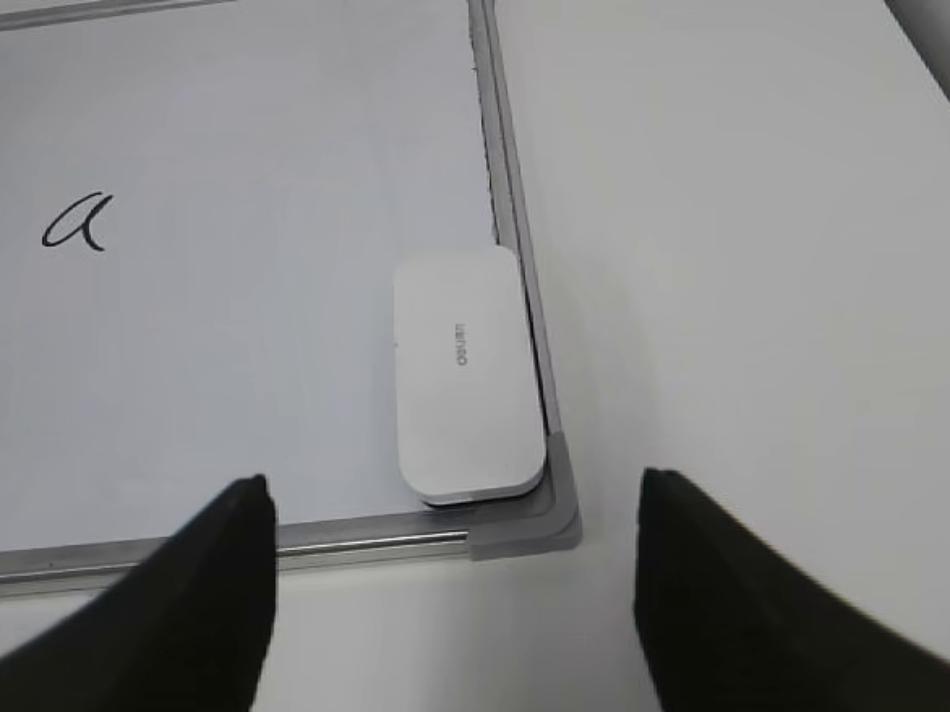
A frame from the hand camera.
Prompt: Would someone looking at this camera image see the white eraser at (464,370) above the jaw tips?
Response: Yes.

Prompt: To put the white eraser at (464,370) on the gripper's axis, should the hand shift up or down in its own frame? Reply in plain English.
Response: In the tool frame, pointing straight at the white eraser at (464,370) requires the gripper to move down.

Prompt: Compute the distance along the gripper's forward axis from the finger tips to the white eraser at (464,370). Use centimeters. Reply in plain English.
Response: The axial distance from the jaws to the white eraser at (464,370) is 22.1 cm.

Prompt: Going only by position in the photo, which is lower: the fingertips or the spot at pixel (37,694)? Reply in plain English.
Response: In the photo, the spot at pixel (37,694) appears lower than the fingertips.

